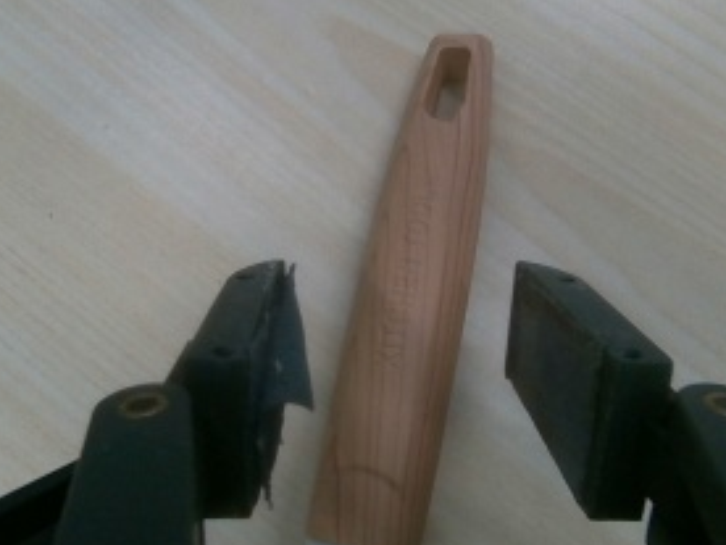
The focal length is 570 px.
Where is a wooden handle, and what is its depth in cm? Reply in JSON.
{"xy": [409, 306], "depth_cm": 12.1}
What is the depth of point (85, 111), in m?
0.15
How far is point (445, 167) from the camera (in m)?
0.13
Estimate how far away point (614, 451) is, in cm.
7.2
